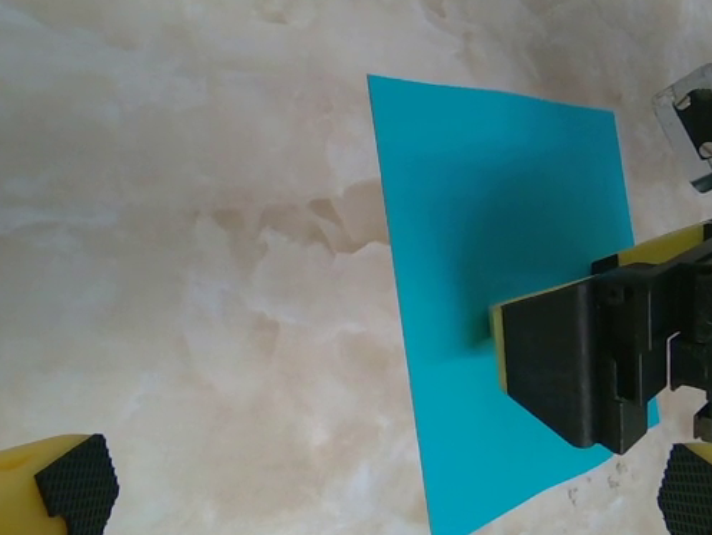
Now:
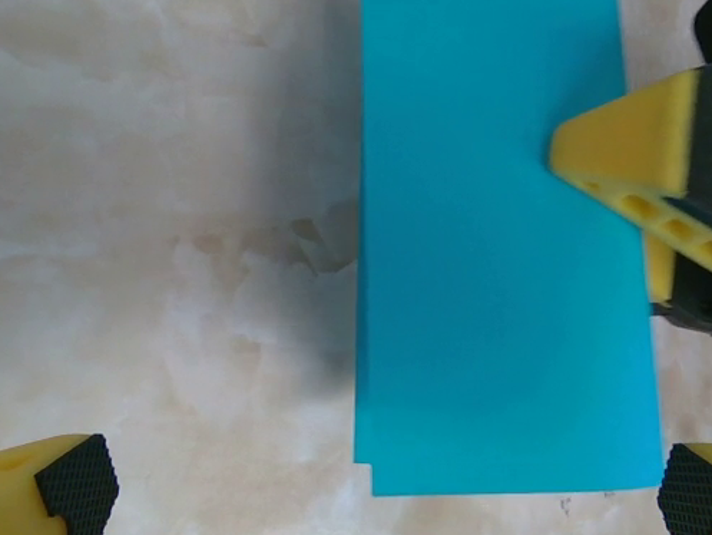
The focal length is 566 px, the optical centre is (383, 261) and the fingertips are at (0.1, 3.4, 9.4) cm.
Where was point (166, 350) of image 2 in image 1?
[185, 325]
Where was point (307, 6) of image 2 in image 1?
out of view
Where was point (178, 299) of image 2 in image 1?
[197, 273]
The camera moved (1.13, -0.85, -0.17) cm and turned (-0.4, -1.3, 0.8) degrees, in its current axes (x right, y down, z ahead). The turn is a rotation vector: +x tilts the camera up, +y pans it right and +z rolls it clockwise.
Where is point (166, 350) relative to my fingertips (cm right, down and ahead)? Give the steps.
In image 1: (185, 325)
Lens distortion: small
Without the rotation = (185, 325) rotated by (0.4, 1.3, -0.8) degrees = (200, 323)
Shift in x = 200 - 166 = 34 px
Pixels from centre = 200 - 383 = -183 px
Depth = (focal length · move right - pixels from centre · move ahead) / shift = (566 · 1.13 - (-183) · (-0.17)) / 34 = (639.58 - 31.11) / 34 = 608.47 / 34 = 17.9 cm
Right of the camera = (x - centre x) · depth / focal length = (166 - 383) · 17.9 / 566 = -6.9 cm
Down from the camera = (y - centre y) · depth / focal length = (350 - 261) · 17.9 / 566 = 2.8 cm
Offset = (right, down, depth) - fingertips = (-6.9, 2.8, 17.9) - (0.1, 3.4, 9.4) = (-7.0, -0.6, 8.5) cm
Between the fingers? no
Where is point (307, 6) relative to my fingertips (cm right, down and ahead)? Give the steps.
In image 1: out of view, so can't triangulate
Depth by eye ≈ 21.7 cm
Right of the camera = (x - centre x) · depth / focal length = (307 - 383) · 21.7 / 566 = -2.9 cm
Down from the camera = (y - centre y) · depth / focal length = (6 - 261) · 21.7 / 566 = -9.8 cm
Offset = (right, down, depth) - fingertips = (-2.9, -9.8, 21.7) - (0.1, 3.4, 9.4) = (-3.0, -13.2, 12.3) cm
Between the fingers? no
